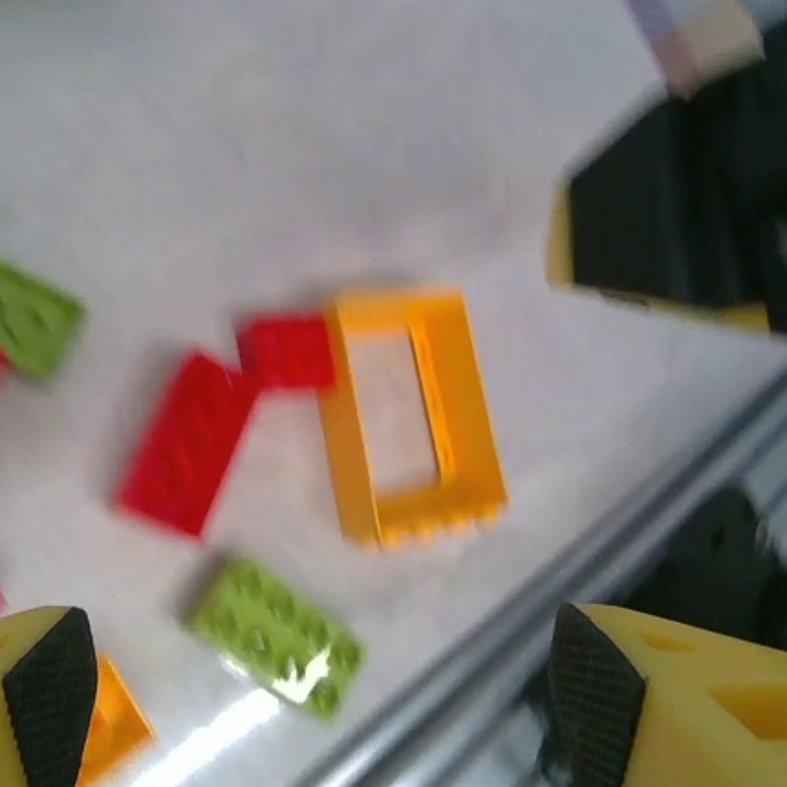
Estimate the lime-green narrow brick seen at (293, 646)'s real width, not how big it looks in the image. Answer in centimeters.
approx. 3.2cm
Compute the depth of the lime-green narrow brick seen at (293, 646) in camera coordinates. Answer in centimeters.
approx. 26.5cm
